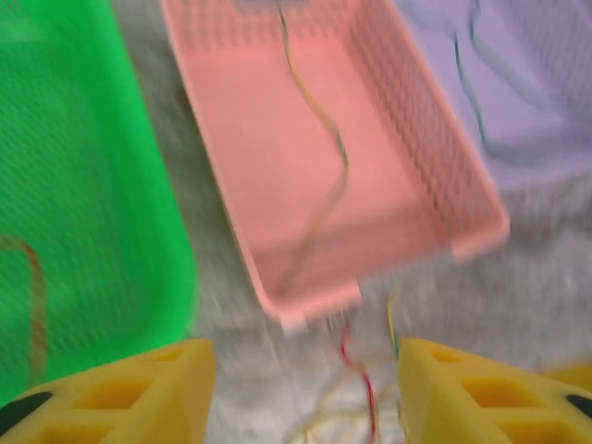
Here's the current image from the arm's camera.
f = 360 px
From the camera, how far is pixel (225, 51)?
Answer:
around 14.7 inches
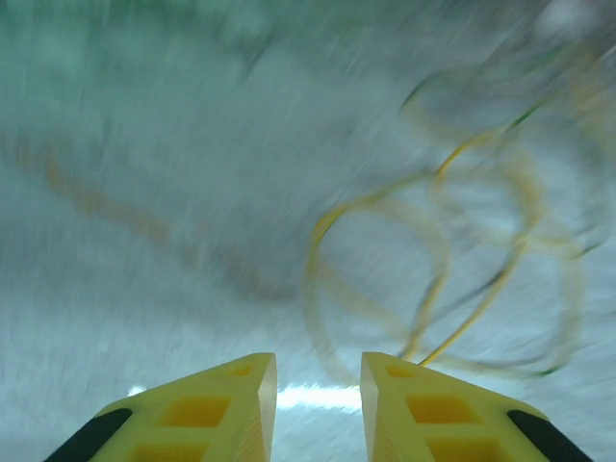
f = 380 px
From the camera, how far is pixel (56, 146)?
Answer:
around 5.5 inches
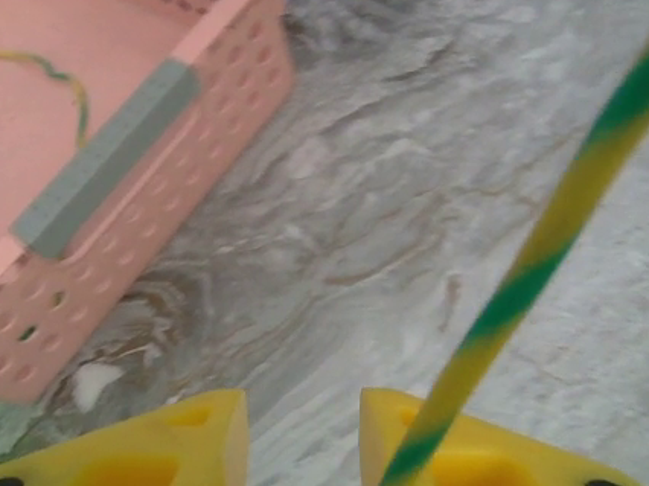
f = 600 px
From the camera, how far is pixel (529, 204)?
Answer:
around 9.6 inches
